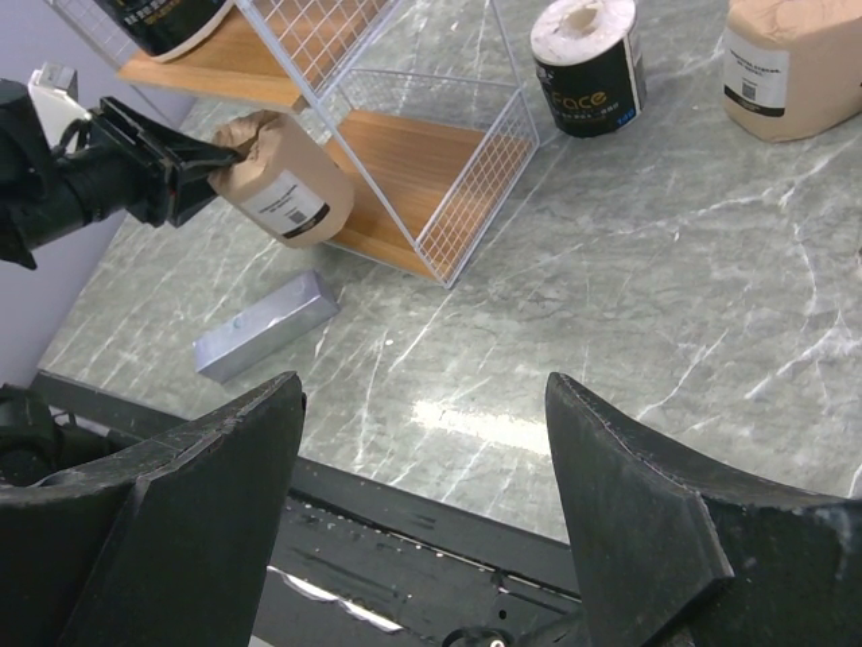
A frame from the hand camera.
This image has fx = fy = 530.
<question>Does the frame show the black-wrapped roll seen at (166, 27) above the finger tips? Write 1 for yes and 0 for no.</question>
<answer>1</answer>
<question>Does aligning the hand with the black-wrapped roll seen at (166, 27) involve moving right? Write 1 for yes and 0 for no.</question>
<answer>0</answer>
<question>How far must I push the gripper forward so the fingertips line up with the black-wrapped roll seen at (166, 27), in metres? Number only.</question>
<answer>0.379</answer>
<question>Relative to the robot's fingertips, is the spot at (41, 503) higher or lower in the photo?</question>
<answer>lower</answer>
